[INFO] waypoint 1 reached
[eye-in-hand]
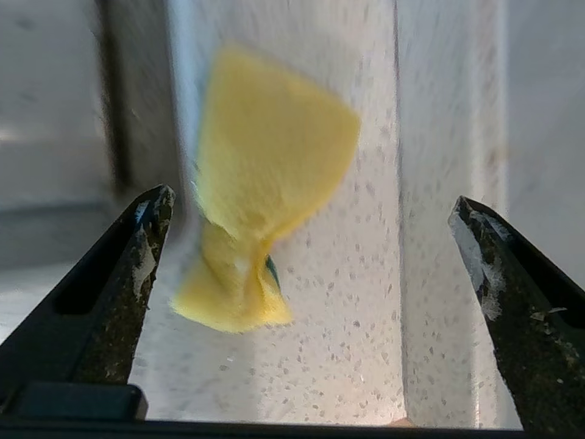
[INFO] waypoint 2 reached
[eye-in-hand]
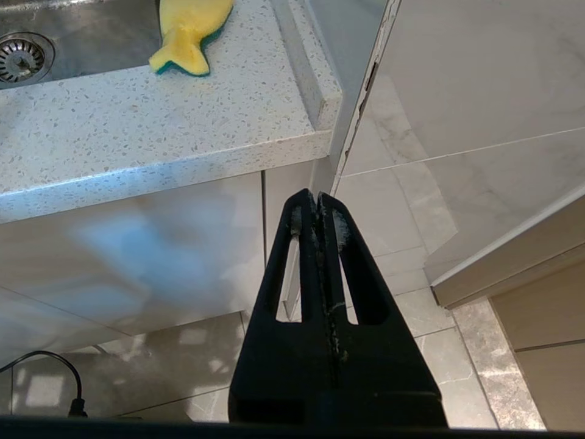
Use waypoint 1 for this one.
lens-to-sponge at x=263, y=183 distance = 0.144 m
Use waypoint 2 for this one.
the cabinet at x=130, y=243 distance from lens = 0.451 m
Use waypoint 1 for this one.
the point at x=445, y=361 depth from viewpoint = 0.184 m
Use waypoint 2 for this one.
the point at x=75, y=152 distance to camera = 0.287 m
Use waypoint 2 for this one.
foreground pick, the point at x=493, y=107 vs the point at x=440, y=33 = the point at x=440, y=33
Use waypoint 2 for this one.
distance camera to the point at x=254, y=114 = 0.304 m
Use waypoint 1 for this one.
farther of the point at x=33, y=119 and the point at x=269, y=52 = the point at x=33, y=119
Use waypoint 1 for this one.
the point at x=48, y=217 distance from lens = 0.302 m
